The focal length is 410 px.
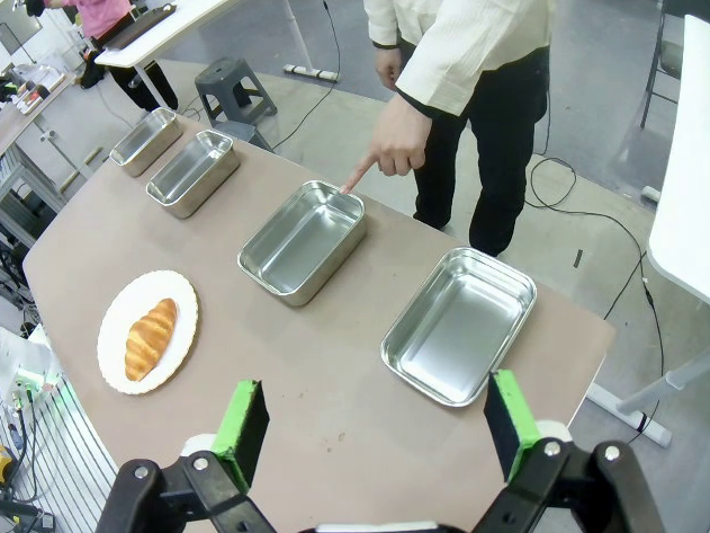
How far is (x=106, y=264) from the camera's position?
2.429ft

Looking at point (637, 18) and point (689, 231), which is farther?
point (637, 18)

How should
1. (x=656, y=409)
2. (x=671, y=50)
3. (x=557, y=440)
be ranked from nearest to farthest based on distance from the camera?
1. (x=557, y=440)
2. (x=656, y=409)
3. (x=671, y=50)

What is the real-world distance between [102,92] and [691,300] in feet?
16.61

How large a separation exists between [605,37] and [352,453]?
3.07 metres

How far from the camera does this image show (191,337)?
58.0cm

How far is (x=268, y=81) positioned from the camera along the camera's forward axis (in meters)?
2.65

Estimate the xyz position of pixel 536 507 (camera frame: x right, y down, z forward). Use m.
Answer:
(0.040, 0.053, 0.072)

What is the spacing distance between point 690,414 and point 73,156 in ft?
10.55

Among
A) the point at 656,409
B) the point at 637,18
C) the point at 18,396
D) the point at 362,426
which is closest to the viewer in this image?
the point at 362,426

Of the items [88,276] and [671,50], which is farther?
[671,50]

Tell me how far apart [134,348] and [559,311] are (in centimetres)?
62.1

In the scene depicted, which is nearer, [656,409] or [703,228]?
[703,228]

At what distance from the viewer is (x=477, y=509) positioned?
38.4 cm

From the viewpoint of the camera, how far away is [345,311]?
0.56 meters

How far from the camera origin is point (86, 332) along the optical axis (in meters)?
0.66

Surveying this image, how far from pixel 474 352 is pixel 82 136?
3940 mm

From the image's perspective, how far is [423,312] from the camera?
0.51m

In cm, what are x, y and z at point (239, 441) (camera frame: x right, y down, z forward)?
(-3.4, 5.1, 10.7)

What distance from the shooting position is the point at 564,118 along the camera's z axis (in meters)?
1.83

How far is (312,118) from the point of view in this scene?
2283 mm

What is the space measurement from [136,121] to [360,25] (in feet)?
6.41

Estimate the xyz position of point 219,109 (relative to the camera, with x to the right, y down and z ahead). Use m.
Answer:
(-0.907, -1.056, 2.491)
